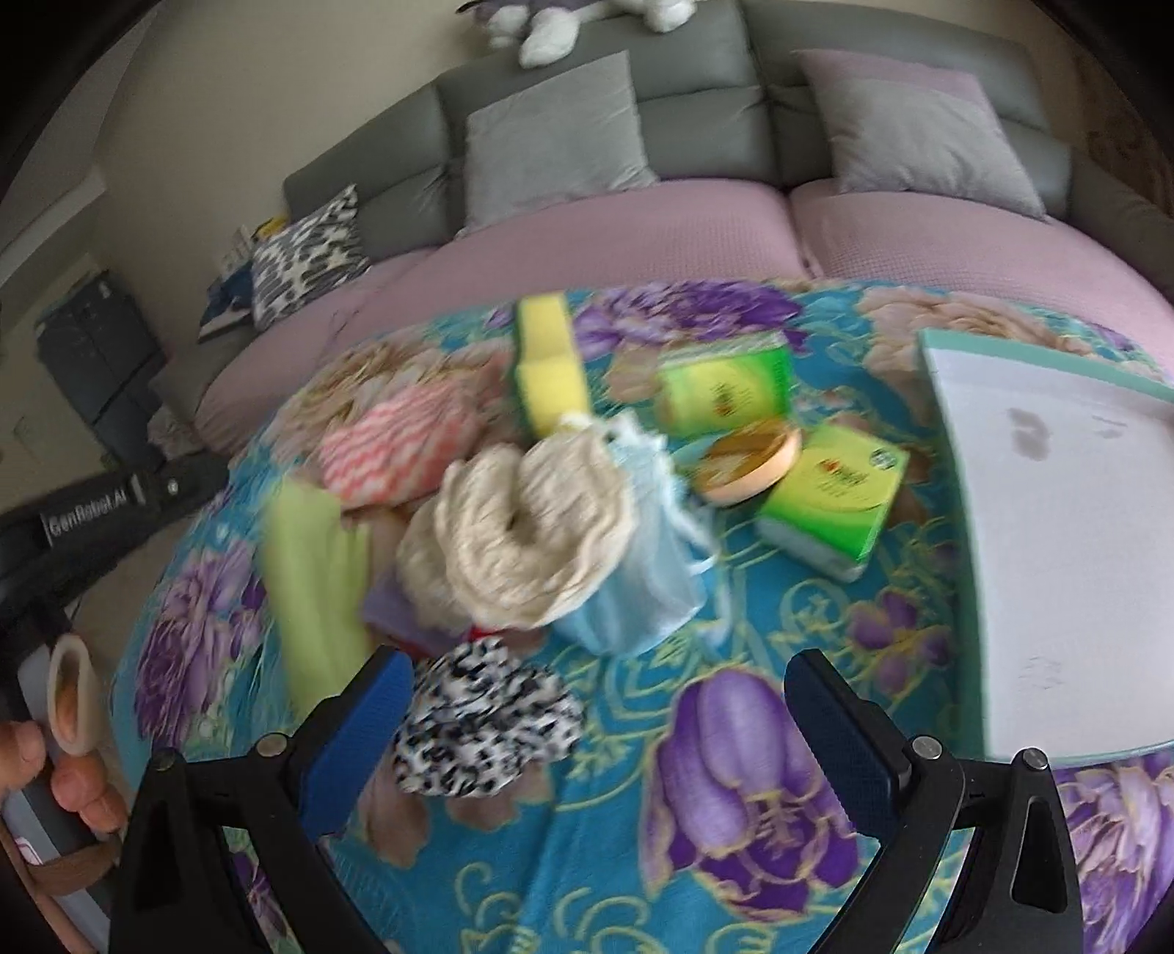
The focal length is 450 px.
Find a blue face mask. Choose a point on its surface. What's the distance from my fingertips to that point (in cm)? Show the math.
Where the fingertips would meet: at (598, 642), depth ~ 12.9 cm
Blue face mask: at (654, 591), depth ~ 14.5 cm
Forward = object depth - fingertip depth = 14.5 - 12.9 = 1.6 cm
Right of the fingertips ~ 1.8 cm
Down from the fingertips ~ -1.3 cm
Total distance = sqrt(forward**2 + right**2 + down**2) = sqrt(1.6**2 + 1.8**2 + (-1.3)**2) = 2.7 cm
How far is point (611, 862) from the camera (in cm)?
12.3
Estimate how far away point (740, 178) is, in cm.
67.3
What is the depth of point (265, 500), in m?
0.33
